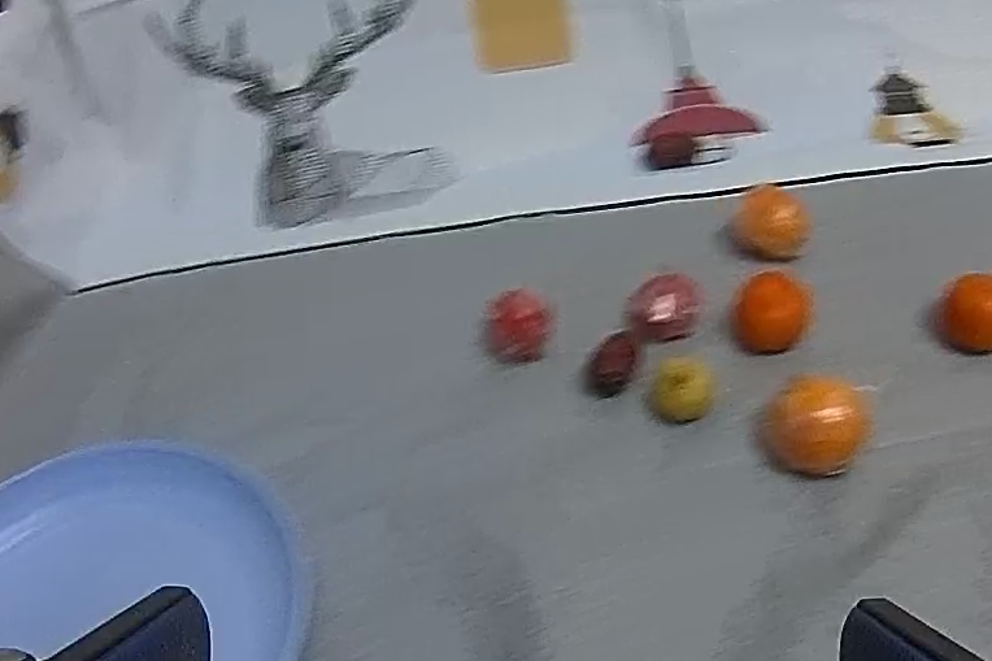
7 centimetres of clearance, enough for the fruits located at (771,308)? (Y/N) Y.
